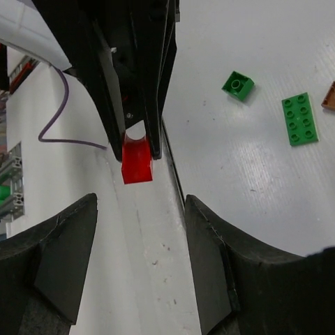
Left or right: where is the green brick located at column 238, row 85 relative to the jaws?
right

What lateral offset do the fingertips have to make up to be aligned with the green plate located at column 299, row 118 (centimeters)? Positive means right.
19.6

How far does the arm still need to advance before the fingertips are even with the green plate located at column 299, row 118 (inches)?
7.5

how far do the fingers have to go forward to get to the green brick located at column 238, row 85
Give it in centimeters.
26.4

